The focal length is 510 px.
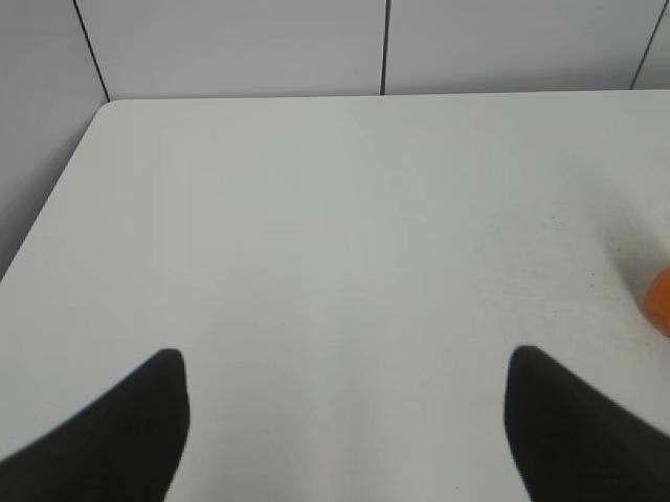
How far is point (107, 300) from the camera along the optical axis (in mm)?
477

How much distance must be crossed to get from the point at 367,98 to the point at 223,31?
0.22 meters

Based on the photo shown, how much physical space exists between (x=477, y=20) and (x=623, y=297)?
0.42 metres

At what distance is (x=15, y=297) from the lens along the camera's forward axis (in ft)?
1.57

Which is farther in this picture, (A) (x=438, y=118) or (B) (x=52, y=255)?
(A) (x=438, y=118)

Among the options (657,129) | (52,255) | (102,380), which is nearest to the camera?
(102,380)

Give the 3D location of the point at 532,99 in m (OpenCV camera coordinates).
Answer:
(0.278, -0.189, 0.731)

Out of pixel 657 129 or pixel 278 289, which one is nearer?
pixel 278 289

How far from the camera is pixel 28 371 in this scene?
42.3 cm

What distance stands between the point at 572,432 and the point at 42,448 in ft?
0.28

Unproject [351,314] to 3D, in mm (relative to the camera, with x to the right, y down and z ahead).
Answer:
(15, 72, 463)

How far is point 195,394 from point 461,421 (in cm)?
20.6

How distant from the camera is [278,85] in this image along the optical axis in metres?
0.75

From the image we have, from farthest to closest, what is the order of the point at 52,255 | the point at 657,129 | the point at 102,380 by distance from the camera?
the point at 657,129
the point at 52,255
the point at 102,380

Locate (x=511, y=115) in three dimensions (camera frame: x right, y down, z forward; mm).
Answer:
(239, -161, 703)

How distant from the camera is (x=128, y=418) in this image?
88 mm

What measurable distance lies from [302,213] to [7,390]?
30.7 centimetres

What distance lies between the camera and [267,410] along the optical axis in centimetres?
39.7

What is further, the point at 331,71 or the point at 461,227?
the point at 331,71

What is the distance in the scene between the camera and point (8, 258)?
1.869ft

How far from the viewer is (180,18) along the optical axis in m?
0.69

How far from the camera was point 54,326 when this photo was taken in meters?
0.46

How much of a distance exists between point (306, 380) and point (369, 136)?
36.2cm
